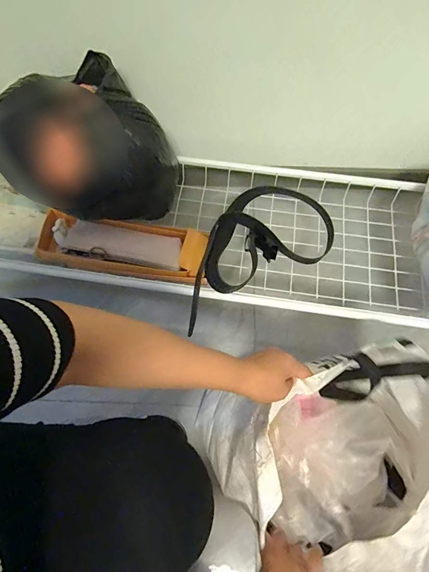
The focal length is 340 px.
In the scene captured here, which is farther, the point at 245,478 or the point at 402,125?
the point at 402,125

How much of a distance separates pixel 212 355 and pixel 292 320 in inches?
17.17

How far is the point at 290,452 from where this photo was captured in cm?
55.2

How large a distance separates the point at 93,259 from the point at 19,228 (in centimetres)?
18.9

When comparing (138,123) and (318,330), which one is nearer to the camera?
(138,123)

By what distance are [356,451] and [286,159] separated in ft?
2.40

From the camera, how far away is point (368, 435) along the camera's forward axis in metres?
0.57

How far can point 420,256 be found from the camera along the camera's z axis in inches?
24.11

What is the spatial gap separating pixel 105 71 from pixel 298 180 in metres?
0.41

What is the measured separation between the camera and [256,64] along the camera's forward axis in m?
0.71

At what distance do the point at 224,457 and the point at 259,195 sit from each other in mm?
519

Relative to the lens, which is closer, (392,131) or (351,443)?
(351,443)

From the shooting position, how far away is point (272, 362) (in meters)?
0.43

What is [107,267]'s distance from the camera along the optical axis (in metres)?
0.62

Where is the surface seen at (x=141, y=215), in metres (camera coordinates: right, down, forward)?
(-0.145, -0.140, 0.675)

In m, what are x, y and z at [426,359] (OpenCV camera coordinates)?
(0.304, 0.106, 0.488)

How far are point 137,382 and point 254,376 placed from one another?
0.14 m

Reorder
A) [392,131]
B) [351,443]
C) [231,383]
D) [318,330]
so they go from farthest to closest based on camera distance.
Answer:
[392,131], [318,330], [351,443], [231,383]

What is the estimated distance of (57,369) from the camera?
0.30m

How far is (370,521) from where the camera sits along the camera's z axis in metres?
0.54

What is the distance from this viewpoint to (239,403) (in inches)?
23.73

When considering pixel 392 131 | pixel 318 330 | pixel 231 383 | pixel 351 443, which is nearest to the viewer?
pixel 231 383

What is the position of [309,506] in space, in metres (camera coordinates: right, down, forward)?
(0.156, 0.359, 0.554)
